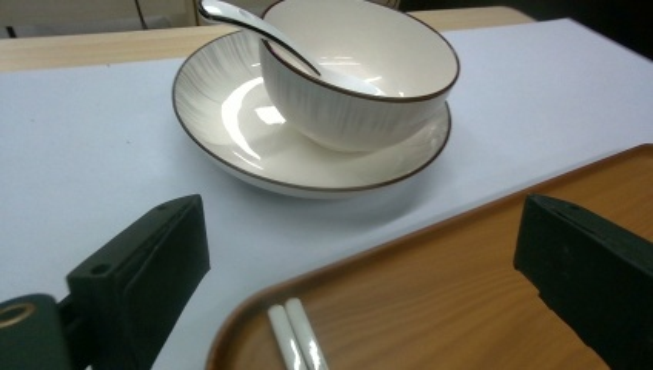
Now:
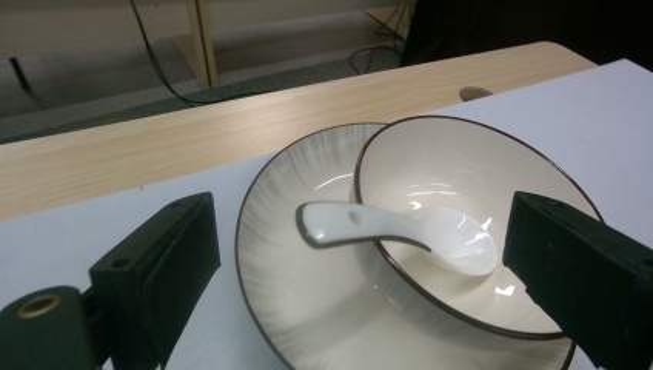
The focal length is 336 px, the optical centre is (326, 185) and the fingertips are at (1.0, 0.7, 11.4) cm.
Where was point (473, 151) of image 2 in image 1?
[370, 26]
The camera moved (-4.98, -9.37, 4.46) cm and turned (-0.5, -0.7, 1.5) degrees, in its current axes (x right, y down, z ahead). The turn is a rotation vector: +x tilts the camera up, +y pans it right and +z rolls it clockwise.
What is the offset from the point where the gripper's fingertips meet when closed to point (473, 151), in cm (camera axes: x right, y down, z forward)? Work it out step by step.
In image 1: (370, 26)
Lens distortion: small
Corrected for the turn = (370, 26) rotated by (0.5, 0.7, -1.5) degrees = (370, 21)
Shift in y = 21 - 151 = -130 px
Pixels from centre = 21 - 185 = -164 px
Depth = (focal length * move down - pixels from centre * move ahead) / shift = (336 * (-9.37) - (-164) * 4.46) / (-130) = (-3148.32 - (-731.44)) / (-130) = -2416.88 / (-130) = 18.6 cm
Right of the camera = (x - centre x) * depth / focal length = (473 - 326) * 18.6 / 336 = 8.1 cm
Down from the camera = (y - centre y) * depth / focal length = (151 - 185) * 18.6 / 336 = -1.9 cm
Offset = (right, down, depth) - fingertips = (8.1, -1.9, 18.6) - (1.0, 0.7, 11.4) = (7.1, -2.6, 7.2) cm
Between the fingers? no
